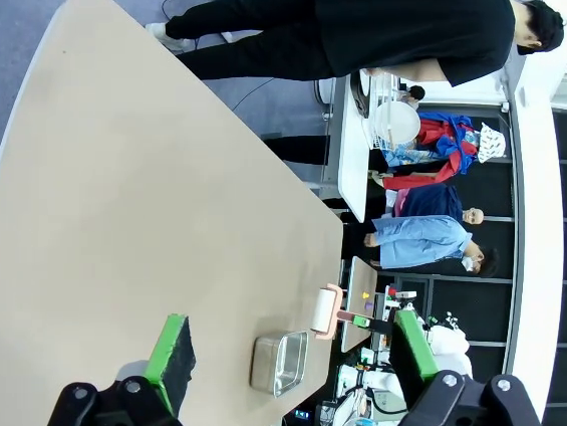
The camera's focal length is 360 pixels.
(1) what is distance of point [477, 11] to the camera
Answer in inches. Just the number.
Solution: 34.0
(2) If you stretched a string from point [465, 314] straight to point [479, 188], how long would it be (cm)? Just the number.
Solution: 158.0
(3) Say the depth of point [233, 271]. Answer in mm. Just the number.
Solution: 586
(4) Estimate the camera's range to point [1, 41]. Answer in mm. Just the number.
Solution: 791
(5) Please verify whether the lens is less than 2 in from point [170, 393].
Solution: No.
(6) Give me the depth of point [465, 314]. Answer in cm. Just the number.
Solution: 401.4
